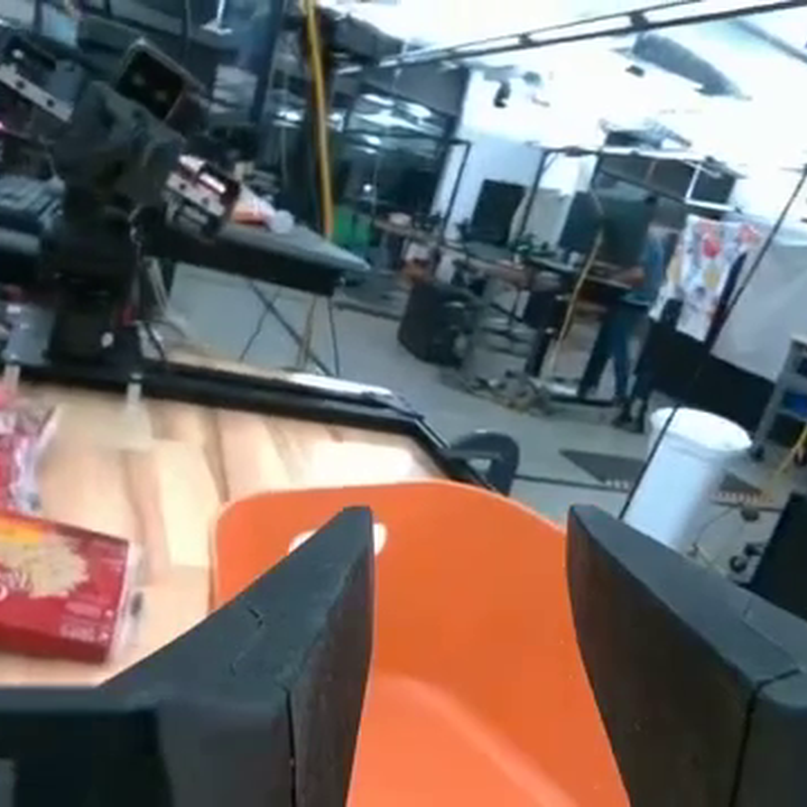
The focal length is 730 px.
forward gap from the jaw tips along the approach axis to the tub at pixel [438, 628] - 23.1 cm
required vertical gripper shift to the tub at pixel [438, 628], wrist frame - down by 19.5 cm
